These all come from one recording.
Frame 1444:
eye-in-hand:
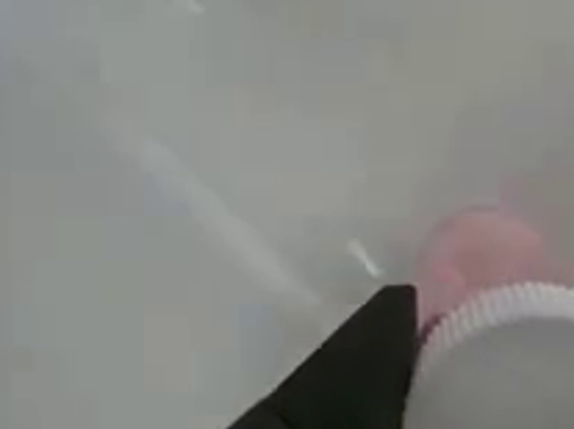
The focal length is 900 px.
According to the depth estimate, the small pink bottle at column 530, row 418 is 7.9cm from the camera.
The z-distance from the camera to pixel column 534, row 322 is 7.8cm.
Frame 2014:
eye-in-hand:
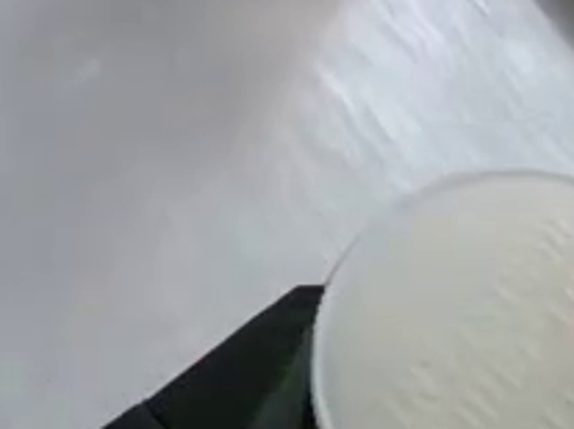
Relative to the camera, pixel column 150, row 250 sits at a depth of 29.6cm.
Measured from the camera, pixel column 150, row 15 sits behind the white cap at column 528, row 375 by 24.2cm.
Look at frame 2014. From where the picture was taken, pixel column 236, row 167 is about 30.8cm away.
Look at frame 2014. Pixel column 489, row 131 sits 31.5cm from the camera.
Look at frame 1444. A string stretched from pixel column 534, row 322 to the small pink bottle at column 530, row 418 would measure 0.9cm.
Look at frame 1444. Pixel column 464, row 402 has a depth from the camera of 8.0cm.
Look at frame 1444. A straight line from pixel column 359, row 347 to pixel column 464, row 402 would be 1.2cm long.
